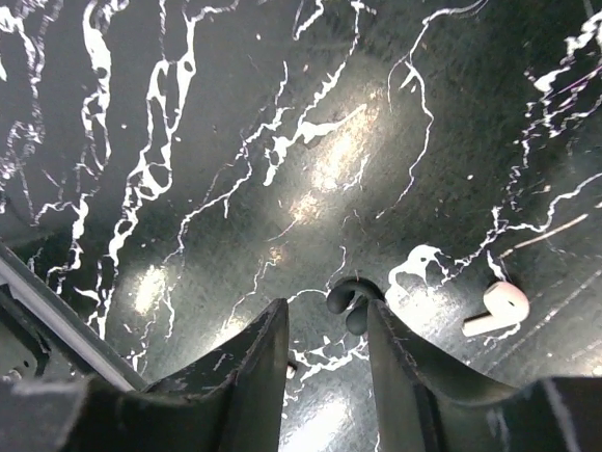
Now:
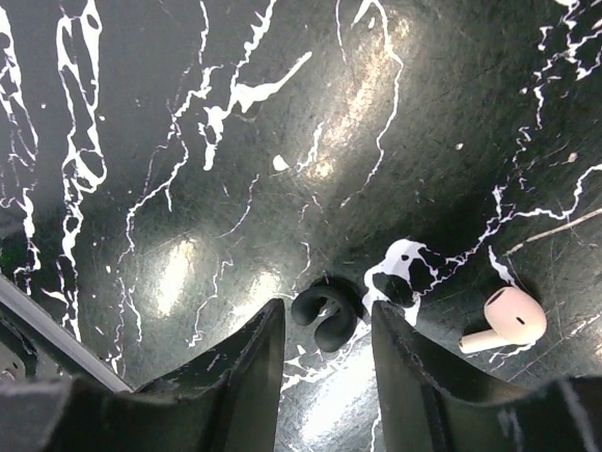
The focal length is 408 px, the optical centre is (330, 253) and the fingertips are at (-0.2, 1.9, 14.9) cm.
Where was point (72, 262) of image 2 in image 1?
[115, 262]
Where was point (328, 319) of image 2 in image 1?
[356, 309]
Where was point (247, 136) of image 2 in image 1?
[306, 161]
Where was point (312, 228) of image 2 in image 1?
[350, 235]
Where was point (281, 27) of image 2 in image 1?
[345, 85]
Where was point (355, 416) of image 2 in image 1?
[367, 400]
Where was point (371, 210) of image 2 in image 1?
[399, 221]
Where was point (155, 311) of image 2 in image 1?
[190, 308]
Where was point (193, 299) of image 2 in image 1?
[231, 296]
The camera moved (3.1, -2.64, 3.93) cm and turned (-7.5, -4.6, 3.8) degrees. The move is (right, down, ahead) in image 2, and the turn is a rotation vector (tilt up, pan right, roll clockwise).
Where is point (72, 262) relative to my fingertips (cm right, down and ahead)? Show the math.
Match in image 1: (115, 262)
Lens distortion: small
Without the rotation = (115, 262) rotated by (7.5, 4.6, -3.8) degrees = (154, 222)
Shift in x = 154 - 72 = 82 px
Pixels from centre = 154 - 330 = -176 px
Depth = (focal length × move right - pixels from centre × move ahead) / shift = (408 × 3.1 - (-176) × 3.93) / 82 = (1264.8 - (-691.68)) / 82 = 1956.48 / 82 = 23.9 cm
Right of the camera ≈ -15.3 cm
Down from the camera ≈ 0.5 cm
Offset = (right, down, depth) - fingertips = (-15.3, 0.5, 23.9) - (-0.2, 1.9, 14.9) = (-15.1, -1.4, 9.0) cm
If I closed now, would that point be between the fingertips? no
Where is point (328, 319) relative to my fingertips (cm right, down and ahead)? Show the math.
Match in image 1: (356, 309)
Lens distortion: small
Without the rotation = (356, 309) rotated by (7.5, 4.6, -3.8) degrees = (391, 253)
Shift in y = 253 - 319 = -66 px
Pixels from centre = 253 - 253 = 0 px
Depth = (focal length × move down - pixels from centre × move ahead) / shift = (408 × (-2.64) - 0 × 3.93) / (-66) = (-1077.12 - 0) / (-66) = -1077.12 / (-66) = 16.3 cm
Right of the camera = (x - centre x) × depth / focal length = (328 - 330) × 16.3 / 408 = -0.1 cm
Down from the camera = (y - centre y) × depth / focal length = (319 - 253) × 16.3 / 408 = 2.6 cm
Offset = (right, down, depth) - fingertips = (-0.1, 2.6, 16.3) - (-0.2, 1.9, 14.9) = (0.1, 0.7, 1.4) cm
If I closed now, would that point be between the fingertips? maybe
